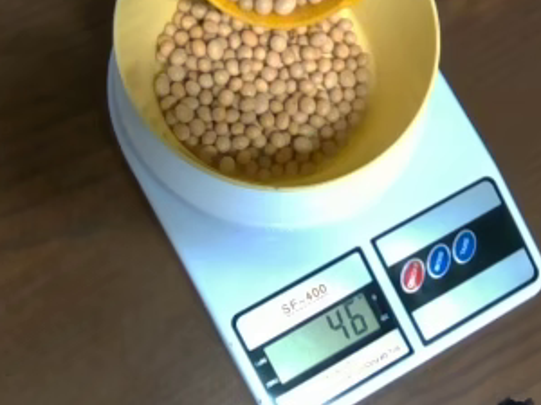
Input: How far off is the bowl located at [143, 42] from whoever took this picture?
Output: 23.1 cm
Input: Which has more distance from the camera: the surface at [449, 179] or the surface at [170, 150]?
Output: the surface at [449, 179]
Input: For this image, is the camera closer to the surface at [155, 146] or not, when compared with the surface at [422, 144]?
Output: yes
